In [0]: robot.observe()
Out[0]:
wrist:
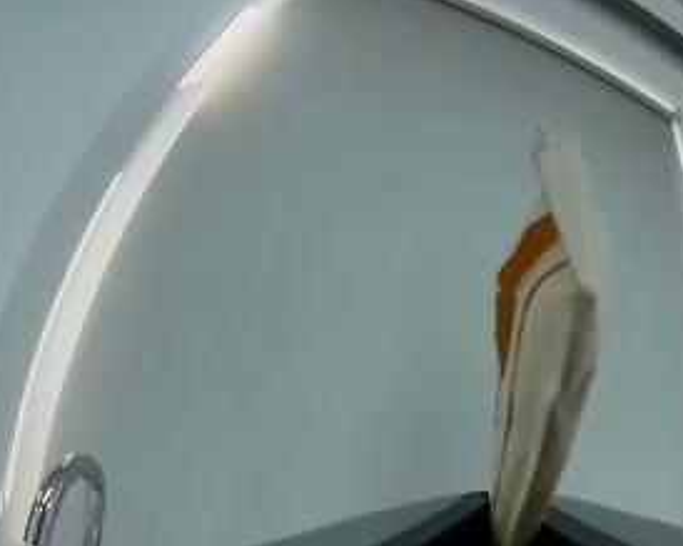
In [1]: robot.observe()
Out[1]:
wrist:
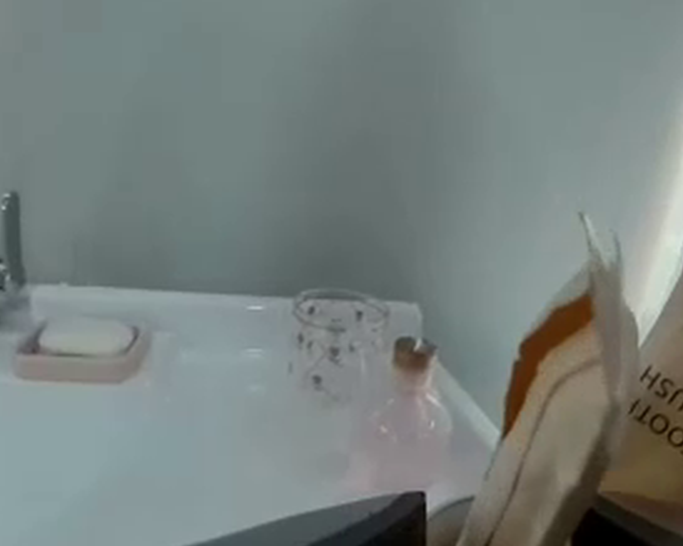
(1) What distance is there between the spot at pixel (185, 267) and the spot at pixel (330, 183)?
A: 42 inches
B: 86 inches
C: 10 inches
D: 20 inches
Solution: C: 10 inches
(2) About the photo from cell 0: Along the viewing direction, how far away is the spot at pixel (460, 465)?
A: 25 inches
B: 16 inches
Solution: A: 25 inches
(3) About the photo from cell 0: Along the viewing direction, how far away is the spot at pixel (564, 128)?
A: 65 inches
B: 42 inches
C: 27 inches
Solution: B: 42 inches
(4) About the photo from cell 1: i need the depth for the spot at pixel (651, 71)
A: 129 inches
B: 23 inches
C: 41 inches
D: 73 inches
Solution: B: 23 inches
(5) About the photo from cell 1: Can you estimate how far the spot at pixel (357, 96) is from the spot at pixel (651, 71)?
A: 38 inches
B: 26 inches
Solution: B: 26 inches
